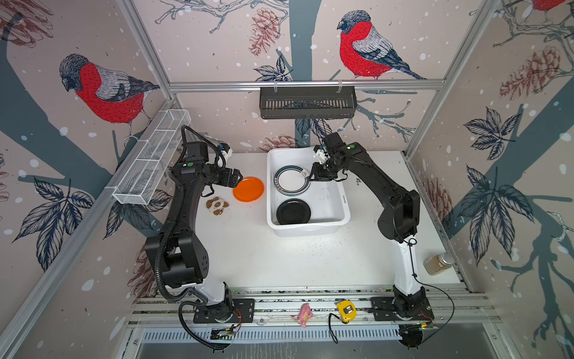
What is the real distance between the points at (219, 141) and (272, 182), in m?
0.42
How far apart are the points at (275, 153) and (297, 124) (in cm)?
21.6
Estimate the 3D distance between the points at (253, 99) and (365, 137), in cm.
63.1
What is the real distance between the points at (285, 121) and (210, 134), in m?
0.41
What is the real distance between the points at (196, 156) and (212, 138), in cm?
58.7
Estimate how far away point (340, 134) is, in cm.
118.8
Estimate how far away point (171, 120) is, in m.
0.94
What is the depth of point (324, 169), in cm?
81.0
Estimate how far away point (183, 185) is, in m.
0.54
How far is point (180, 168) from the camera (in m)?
0.59
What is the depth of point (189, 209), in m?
0.50
